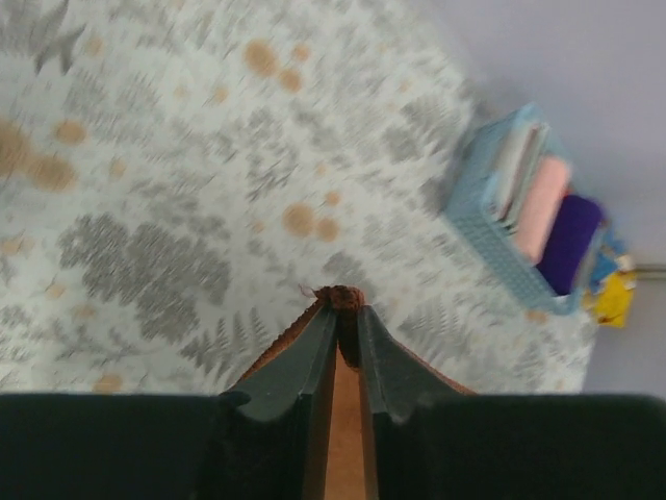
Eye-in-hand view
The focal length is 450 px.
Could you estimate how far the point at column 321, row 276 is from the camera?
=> 535 mm.
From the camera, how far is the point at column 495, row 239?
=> 629 mm.
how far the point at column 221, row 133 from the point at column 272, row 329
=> 215 mm.
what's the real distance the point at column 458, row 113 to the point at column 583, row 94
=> 187 mm.
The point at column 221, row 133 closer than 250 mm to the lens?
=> No.
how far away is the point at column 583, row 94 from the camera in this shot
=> 657 mm.
